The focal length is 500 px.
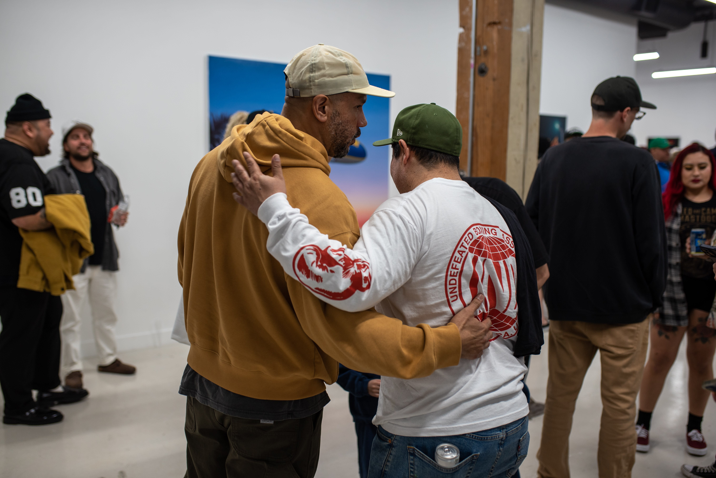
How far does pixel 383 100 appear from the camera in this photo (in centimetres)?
538

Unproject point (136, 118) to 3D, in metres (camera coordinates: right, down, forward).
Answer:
(-1.89, -1.03, 4.27)

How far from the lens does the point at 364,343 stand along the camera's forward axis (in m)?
1.10

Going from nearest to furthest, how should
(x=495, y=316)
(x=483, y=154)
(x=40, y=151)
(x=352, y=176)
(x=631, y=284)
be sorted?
(x=495, y=316) < (x=631, y=284) < (x=483, y=154) < (x=40, y=151) < (x=352, y=176)

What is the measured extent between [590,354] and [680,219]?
113 cm

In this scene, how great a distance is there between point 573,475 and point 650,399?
720mm

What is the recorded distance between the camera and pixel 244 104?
4.69 metres

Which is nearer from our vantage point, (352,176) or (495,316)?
(495,316)

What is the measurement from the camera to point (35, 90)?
3869 millimetres

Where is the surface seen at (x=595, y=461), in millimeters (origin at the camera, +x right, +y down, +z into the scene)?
(1328, 1245, 2801)

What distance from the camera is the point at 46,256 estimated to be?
303 cm

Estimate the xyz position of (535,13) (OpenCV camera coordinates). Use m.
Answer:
(0.91, -1.16, 2.58)

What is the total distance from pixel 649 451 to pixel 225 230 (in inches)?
114

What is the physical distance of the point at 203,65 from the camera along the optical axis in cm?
450

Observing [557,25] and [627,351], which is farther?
[557,25]

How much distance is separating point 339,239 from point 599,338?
1639mm

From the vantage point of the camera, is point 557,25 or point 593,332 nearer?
point 593,332

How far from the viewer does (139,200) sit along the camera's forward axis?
4379 mm

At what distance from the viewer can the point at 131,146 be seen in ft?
14.0

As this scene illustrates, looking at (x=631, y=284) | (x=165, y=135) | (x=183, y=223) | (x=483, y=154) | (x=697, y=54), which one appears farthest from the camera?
(x=697, y=54)

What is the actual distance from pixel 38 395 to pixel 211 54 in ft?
10.0

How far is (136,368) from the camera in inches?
160

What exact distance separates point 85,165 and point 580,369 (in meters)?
3.61
